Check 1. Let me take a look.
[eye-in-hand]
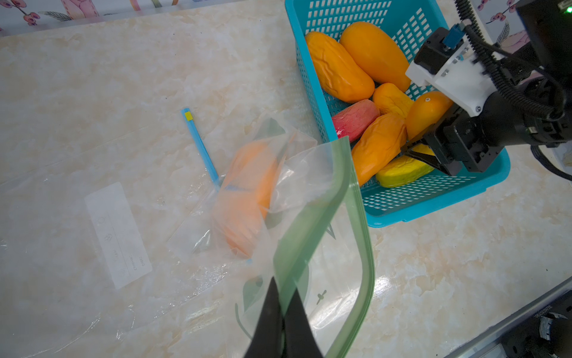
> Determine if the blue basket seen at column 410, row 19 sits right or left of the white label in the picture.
right
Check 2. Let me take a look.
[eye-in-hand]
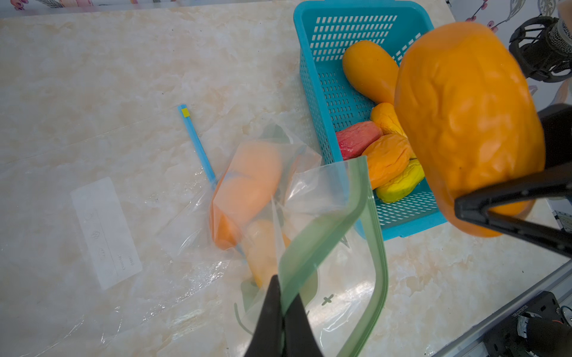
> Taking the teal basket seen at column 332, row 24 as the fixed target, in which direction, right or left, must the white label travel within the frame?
right
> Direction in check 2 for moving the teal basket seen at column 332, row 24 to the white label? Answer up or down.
down
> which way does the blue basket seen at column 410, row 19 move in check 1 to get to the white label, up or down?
down
